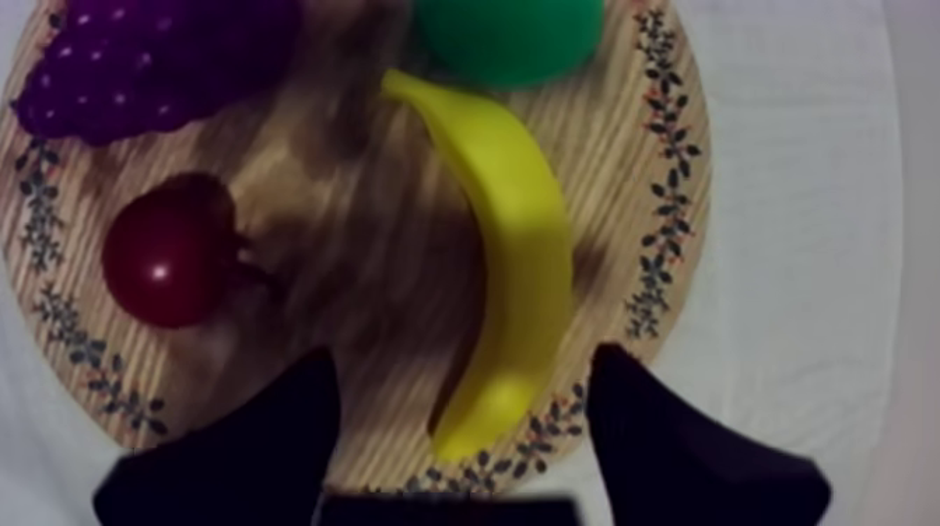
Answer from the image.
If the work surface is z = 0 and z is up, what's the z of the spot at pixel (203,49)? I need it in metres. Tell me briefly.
The spot at pixel (203,49) is 0.041 m above the work surface.

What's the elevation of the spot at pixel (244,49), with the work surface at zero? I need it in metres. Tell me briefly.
Relative to the work surface, the height of the spot at pixel (244,49) is 0.037 m.

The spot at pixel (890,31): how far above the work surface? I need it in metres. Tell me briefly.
Relative to the work surface, the height of the spot at pixel (890,31) is 0.000 m.

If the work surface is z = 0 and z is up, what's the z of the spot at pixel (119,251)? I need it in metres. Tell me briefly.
Relative to the work surface, the height of the spot at pixel (119,251) is 0.039 m.

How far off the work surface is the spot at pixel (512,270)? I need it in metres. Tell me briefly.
Relative to the work surface, the height of the spot at pixel (512,270) is 0.033 m.

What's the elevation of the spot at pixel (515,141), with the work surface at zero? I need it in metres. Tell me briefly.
The spot at pixel (515,141) is 0.030 m above the work surface.

